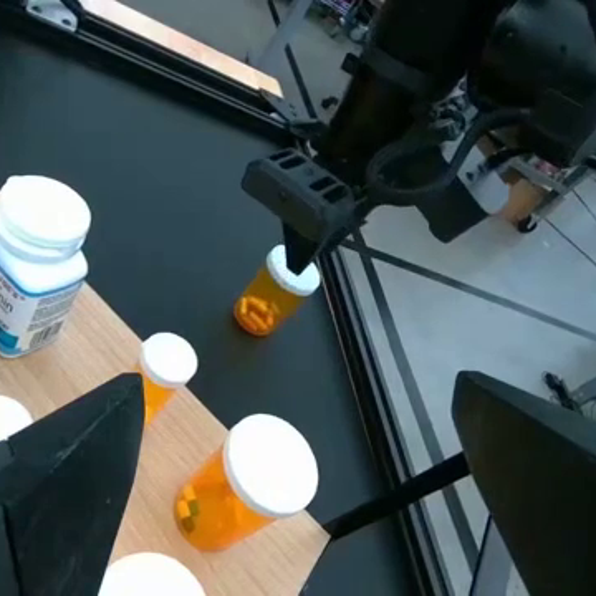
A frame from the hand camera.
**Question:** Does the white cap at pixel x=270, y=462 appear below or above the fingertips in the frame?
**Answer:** In the frame, the white cap at pixel x=270, y=462 is below the fingertips.

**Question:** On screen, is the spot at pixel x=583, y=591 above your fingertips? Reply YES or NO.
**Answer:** NO.

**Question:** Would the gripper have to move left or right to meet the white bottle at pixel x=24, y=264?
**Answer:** Hmm, left.

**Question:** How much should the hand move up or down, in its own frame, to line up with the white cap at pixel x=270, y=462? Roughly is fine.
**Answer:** It's 0.09 meters down.

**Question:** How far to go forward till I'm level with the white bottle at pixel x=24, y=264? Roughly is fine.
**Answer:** 0.13 meters from the fingertips.

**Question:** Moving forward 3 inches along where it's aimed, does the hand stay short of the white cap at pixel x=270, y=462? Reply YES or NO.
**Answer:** YES

